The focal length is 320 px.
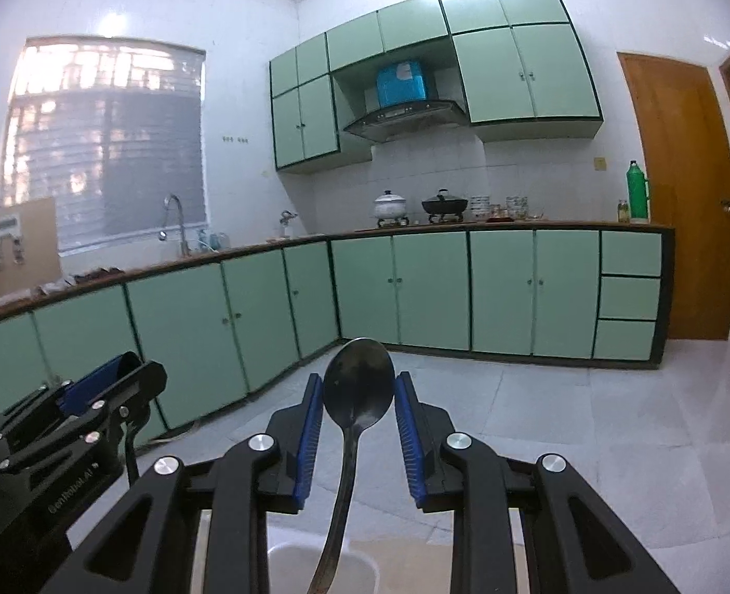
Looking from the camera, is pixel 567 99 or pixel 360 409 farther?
pixel 567 99

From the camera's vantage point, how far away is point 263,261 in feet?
5.38

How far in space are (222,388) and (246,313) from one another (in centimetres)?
39.7

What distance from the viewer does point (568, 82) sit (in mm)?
1171

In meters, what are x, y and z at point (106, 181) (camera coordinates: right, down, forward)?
(-1.448, -0.655, 1.259)

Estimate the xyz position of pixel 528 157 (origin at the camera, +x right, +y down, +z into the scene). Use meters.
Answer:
(1.113, -0.942, 1.809)

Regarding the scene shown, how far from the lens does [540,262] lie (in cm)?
146.5

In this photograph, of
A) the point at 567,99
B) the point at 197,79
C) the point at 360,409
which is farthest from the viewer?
the point at 197,79

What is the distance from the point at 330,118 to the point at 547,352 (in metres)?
2.06

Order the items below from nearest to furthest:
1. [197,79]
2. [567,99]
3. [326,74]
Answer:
[567,99]
[197,79]
[326,74]

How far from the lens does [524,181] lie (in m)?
1.87

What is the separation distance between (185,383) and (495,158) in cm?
229.3

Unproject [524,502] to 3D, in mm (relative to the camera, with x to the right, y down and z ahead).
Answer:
(42, 53, 63)

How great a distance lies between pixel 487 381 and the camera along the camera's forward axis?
5.032 ft

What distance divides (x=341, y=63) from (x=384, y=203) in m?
1.11

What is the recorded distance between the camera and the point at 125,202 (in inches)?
54.55

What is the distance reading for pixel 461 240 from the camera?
1674 millimetres

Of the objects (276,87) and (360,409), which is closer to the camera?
(360,409)

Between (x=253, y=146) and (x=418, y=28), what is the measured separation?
4.924 feet

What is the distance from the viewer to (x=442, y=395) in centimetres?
147.1

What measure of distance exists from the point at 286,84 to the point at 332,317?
1919mm

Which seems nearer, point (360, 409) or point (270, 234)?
point (360, 409)

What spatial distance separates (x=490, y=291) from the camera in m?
1.66
